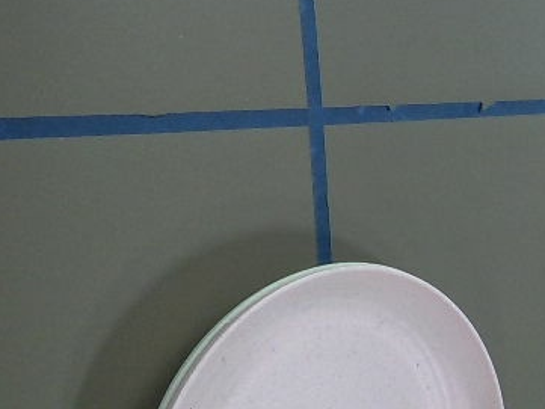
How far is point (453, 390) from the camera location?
42.0cm

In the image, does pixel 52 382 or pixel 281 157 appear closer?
pixel 52 382

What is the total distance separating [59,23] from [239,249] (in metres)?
0.15

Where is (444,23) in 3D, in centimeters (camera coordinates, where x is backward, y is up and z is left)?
(-44.0, 11.4, -10.9)

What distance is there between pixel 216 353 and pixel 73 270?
3.13 inches

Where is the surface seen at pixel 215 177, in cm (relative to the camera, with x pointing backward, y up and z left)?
(-37.0, 1.4, 3.0)

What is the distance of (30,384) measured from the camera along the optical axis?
1.080ft

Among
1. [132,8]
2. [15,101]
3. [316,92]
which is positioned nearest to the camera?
[15,101]

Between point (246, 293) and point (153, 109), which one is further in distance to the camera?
point (246, 293)

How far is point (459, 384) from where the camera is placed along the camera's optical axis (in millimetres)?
420

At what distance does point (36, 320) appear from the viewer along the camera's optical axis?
12.97 inches

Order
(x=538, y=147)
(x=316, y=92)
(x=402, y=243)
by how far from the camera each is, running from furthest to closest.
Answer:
1. (x=538, y=147)
2. (x=402, y=243)
3. (x=316, y=92)

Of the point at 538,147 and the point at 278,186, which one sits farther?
the point at 538,147

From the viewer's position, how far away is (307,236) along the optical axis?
1.307 ft

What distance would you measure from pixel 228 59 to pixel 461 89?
164 mm

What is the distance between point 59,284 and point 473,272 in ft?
0.86

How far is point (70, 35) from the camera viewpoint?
33.1 centimetres

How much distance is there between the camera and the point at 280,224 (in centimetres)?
38.9

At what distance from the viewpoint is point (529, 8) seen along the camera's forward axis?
1.561ft

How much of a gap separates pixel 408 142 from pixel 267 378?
0.17 meters

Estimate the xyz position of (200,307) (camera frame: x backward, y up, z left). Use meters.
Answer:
(-0.368, -0.053, 0.038)

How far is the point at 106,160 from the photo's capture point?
34.2 cm

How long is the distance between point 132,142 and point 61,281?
0.07m
